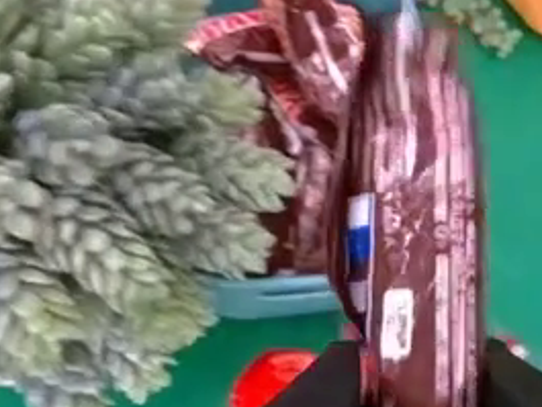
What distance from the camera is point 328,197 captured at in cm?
25.8

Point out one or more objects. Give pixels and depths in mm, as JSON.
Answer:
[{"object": "pale blue basket", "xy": [271, 299], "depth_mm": 225}, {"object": "dark brown candy bar", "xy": [412, 187], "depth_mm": 91}]

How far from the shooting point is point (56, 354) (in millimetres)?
154

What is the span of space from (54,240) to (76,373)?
0.048m

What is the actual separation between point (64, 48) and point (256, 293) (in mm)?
93

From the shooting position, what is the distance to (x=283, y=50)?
0.896 ft

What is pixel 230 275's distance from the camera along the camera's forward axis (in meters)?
0.179

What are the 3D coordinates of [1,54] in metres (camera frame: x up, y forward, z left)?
(0.034, 0.160, 0.061)

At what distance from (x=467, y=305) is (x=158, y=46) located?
0.392ft

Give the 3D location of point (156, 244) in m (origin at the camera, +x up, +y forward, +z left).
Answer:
(-0.011, 0.169, 0.028)

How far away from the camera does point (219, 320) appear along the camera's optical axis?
260 millimetres

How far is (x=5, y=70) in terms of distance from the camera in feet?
0.523

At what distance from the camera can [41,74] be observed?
0.161m

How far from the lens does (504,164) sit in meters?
0.300

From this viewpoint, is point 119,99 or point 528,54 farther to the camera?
point 528,54

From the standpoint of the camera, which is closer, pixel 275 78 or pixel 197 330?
pixel 197 330

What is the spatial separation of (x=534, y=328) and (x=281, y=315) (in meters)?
0.104

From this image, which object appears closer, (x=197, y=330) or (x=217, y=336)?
(x=197, y=330)
